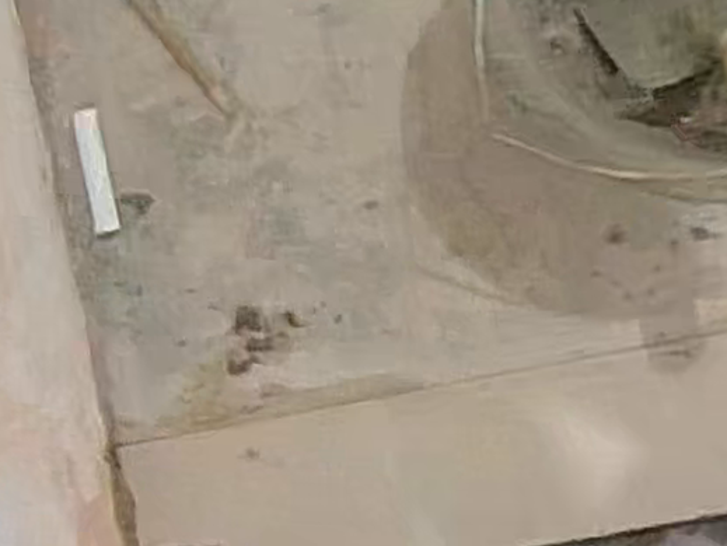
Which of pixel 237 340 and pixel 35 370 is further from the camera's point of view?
pixel 237 340

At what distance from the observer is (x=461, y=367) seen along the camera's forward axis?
730 millimetres

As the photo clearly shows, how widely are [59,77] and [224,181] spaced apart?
139mm

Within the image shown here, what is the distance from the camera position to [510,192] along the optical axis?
0.712 metres

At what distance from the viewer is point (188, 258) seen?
28.76 inches

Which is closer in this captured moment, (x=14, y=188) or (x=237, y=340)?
(x=14, y=188)

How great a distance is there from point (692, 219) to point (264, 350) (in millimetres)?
307

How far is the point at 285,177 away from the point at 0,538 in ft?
1.013

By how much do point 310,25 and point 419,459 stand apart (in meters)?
0.316

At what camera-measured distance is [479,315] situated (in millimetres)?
725

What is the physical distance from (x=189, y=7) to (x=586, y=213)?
30.9 cm

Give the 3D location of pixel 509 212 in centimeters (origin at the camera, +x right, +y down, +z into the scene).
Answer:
(10.0, -4.2, 71.4)

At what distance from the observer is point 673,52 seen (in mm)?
635

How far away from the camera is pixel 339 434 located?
0.740 meters

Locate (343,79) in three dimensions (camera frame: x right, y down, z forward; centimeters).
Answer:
(-1.4, -13.6, 72.0)

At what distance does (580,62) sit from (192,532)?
1.411 ft

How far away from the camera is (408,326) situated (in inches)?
28.81

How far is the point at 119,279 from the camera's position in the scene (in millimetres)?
732

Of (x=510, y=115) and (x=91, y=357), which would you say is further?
(x=91, y=357)

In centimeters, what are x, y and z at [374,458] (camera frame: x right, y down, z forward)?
(0.8, 13.2, 74.0)

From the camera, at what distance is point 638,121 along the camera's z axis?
65.9 cm
